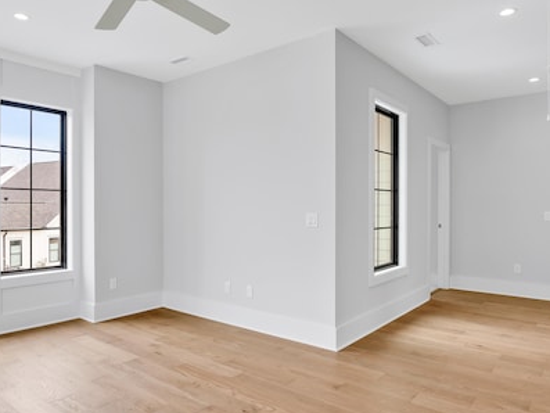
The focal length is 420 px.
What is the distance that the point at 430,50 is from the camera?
4247mm

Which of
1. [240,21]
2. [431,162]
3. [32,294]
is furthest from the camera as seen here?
[431,162]

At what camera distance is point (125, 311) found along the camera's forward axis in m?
4.77

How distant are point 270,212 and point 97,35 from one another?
2.30 m

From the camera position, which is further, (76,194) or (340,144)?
(76,194)

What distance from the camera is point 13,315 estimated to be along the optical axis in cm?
413

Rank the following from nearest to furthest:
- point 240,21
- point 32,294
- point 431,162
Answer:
point 240,21, point 32,294, point 431,162

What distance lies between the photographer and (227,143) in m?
4.55

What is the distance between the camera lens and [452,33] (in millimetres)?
3844

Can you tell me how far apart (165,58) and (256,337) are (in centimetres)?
304

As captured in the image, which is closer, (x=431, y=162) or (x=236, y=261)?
(x=236, y=261)

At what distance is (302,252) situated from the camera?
12.9ft

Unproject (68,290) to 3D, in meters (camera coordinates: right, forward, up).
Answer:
(-2.35, 4.60, -0.96)

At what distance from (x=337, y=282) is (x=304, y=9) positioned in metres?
2.27

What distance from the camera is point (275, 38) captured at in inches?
153

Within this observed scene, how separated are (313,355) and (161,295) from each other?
2421 millimetres

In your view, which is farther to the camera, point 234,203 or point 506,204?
point 506,204

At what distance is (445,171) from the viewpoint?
6560 mm

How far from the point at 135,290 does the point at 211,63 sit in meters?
2.77

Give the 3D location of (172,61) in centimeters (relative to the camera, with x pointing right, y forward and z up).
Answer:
(-112, 449, 156)

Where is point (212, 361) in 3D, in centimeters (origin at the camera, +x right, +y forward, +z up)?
(-52, 339, -128)

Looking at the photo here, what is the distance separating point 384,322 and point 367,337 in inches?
19.5

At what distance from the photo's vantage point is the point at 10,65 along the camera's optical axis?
4.16 m
